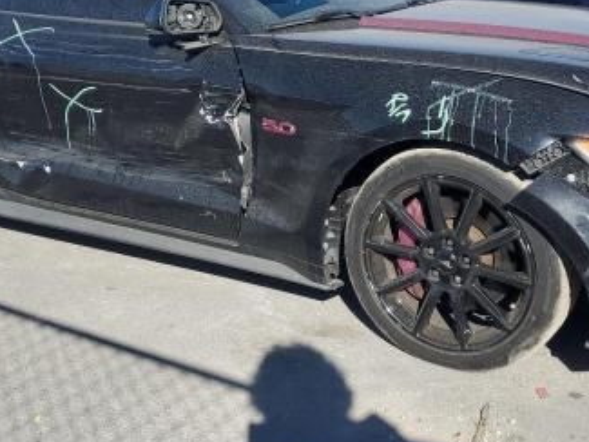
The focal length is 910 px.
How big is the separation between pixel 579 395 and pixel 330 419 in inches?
32.2

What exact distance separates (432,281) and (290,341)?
628 mm

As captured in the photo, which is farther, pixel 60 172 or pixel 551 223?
pixel 60 172

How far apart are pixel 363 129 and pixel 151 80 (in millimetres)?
926

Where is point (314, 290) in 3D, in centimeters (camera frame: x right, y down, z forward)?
(8, 28, 379)

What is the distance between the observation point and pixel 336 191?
3.24 metres

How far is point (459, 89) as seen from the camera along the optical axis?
2.92 metres

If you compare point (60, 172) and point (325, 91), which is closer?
point (325, 91)

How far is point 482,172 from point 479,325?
57 cm

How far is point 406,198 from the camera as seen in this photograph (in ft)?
10.2

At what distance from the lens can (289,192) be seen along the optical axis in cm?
332

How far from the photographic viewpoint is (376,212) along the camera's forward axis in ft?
10.4

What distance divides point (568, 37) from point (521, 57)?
0.43 metres

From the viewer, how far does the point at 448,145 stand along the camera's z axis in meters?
2.98

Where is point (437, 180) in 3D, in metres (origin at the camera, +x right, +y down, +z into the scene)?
(0.47, -0.14, 3.01)

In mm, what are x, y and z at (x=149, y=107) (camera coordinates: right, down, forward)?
(-565, -442, 3541)

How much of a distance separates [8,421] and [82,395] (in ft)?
0.82

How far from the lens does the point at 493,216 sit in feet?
9.78

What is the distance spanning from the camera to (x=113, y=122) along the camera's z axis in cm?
366

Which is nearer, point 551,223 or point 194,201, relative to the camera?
point 551,223

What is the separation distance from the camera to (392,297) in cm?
328
